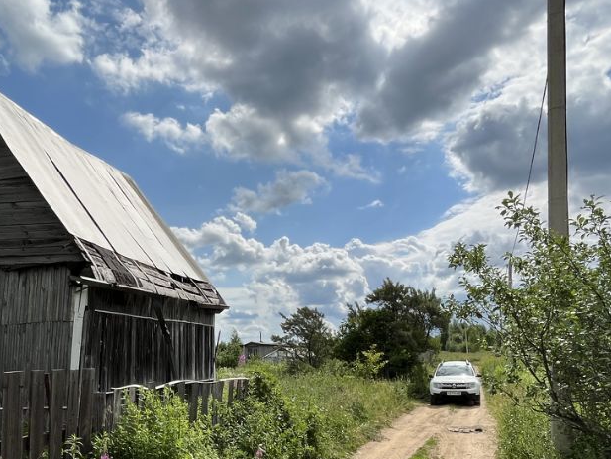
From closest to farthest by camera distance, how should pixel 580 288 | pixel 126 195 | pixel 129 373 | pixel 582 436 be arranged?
pixel 580 288 < pixel 582 436 < pixel 129 373 < pixel 126 195

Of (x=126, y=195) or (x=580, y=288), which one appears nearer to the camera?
(x=580, y=288)

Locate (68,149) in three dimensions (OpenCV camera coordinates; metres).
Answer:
(-5.32, -1.79, 13.96)

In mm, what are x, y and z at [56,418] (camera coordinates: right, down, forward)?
(-2510, 1903, 6317)

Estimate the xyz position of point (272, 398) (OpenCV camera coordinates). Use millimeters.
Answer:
(-610, 3004, 11454)

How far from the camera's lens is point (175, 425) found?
7485 millimetres

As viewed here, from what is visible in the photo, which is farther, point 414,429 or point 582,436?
point 414,429

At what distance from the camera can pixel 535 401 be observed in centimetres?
837

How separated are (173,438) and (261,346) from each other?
132 ft

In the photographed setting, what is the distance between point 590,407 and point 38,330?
729 centimetres

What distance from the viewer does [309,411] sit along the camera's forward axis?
1177 cm

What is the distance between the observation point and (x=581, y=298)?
6.66 m

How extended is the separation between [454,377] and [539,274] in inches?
643

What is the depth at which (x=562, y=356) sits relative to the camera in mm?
6915

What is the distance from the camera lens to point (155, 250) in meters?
13.5

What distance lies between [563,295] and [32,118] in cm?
1068

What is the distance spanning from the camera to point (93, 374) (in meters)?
7.10

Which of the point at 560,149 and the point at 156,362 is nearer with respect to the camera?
the point at 560,149

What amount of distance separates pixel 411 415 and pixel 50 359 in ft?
44.6

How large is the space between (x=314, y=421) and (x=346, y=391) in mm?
7281

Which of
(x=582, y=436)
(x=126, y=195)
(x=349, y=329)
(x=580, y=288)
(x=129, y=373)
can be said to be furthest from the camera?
(x=349, y=329)

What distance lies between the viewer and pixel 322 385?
62.8ft

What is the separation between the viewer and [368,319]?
30.2 metres
